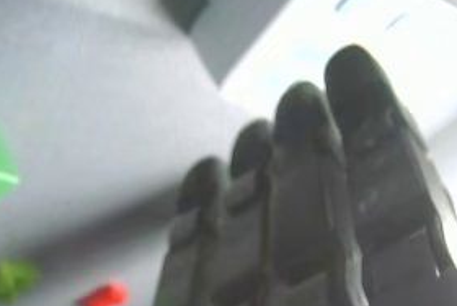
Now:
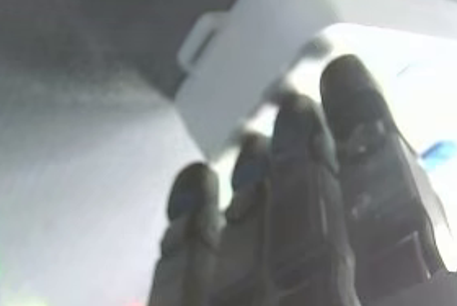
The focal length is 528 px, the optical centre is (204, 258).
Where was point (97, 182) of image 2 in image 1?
[107, 114]
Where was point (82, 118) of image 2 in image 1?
[107, 35]
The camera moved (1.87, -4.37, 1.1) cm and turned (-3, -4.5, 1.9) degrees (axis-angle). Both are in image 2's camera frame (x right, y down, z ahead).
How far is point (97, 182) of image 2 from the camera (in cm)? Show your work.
Same point in image 1: (107, 114)
Lens distortion: small
With the camera's turn undone = (107, 114) rotated by (3, 4.5, -1.9) degrees = (143, 88)
Shift in y = 88 - 182 = -94 px
Pixels from centre = 88 - 258 = -170 px
Depth = (focal length · move down - pixels from centre · move ahead) / shift = (528 · (-4.37) - (-170) · 1.1) / (-94) = (-2307.36 - (-187)) / (-94) = -2120.36 / (-94) = 22.6 cm
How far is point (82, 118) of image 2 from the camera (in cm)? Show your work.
Same point in image 1: (107, 35)
Lens distortion: small
With the camera's turn undone = (107, 35) rotated by (3, 4.5, -1.9) degrees = (140, 7)
Shift in y = 7 - 118 = -111 px
Pixels from centre = 7 - 258 = -251 px
Depth = (focal length · move down - pixels from centre · move ahead) / shift = (528 · (-4.37) - (-251) · 1.1) / (-111) = (-2307.36 - (-276.1)) / (-111) = -2031.26 / (-111) = 18.3 cm
